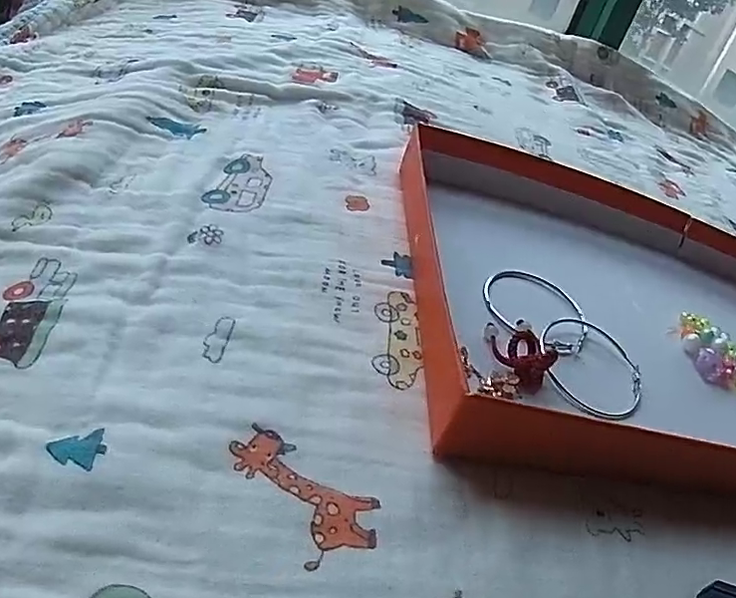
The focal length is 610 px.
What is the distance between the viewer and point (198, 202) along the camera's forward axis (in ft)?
0.867

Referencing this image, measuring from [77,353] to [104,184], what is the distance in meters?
0.106

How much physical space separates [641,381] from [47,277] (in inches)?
9.73

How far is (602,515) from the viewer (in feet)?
0.613

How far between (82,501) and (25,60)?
0.343m

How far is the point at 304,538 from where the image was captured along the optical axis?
6.10 inches

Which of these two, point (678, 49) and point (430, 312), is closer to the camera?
point (430, 312)

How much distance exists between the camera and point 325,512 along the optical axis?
163mm

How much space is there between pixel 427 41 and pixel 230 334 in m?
0.426

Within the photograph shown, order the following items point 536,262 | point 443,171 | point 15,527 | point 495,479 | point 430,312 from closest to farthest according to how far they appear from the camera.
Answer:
point 15,527, point 495,479, point 430,312, point 536,262, point 443,171

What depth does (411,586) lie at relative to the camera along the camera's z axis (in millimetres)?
152

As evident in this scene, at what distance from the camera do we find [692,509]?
0.200 m

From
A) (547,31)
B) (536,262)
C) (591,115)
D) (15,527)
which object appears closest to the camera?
(15,527)

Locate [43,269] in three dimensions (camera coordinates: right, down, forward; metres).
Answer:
(-0.123, -0.018, 0.214)

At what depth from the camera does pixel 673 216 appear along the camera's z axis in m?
0.348

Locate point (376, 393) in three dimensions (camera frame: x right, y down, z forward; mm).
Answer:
(3, 31, 203)

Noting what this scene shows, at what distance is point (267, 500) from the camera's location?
162 mm

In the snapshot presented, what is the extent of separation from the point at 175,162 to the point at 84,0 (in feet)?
0.874

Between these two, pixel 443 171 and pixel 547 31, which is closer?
pixel 443 171

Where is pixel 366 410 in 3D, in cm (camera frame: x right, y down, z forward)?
(-0.1, 3.6, 19.6)

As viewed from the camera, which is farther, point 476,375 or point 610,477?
point 476,375

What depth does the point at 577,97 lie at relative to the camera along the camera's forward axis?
51.0 centimetres

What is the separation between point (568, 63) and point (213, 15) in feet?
1.075
